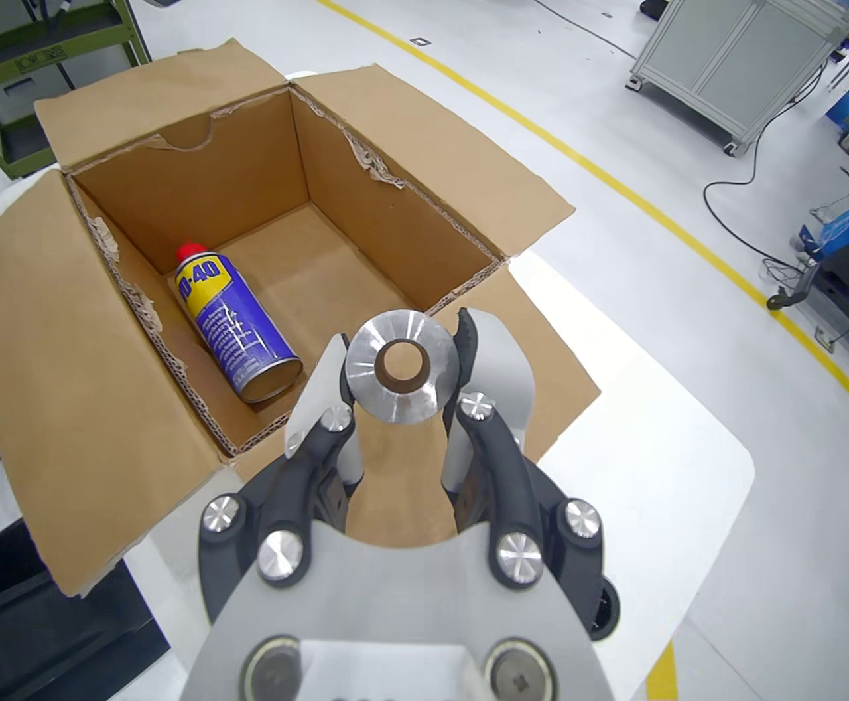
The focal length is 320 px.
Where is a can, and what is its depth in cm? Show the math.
Location: (233, 317)
Opposite edges: (204, 339), (257, 301)
Size in pixels = √((257 - 204)² + (339 - 301)²) = 65 px
True size ≈ 6.1 cm
Distance = focal length × true size / size in pixels = 320 × 6.1 / 65 = 30.0 cm
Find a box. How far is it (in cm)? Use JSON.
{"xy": [265, 160], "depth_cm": 36.6}
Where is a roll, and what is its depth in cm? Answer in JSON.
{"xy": [426, 392], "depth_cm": 10.6}
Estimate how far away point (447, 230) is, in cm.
27.4
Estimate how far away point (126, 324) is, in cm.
19.5
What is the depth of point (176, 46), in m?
1.66
